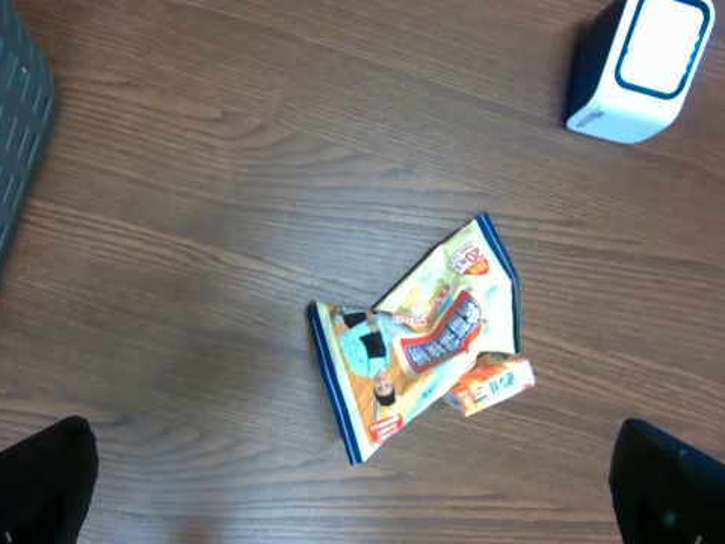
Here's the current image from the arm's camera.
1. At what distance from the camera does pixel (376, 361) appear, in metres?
0.403
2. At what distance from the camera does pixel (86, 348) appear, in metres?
0.413
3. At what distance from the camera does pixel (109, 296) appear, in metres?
0.418
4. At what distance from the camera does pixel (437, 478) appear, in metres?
0.471
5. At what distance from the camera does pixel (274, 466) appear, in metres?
0.441
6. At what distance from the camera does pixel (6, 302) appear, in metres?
0.401
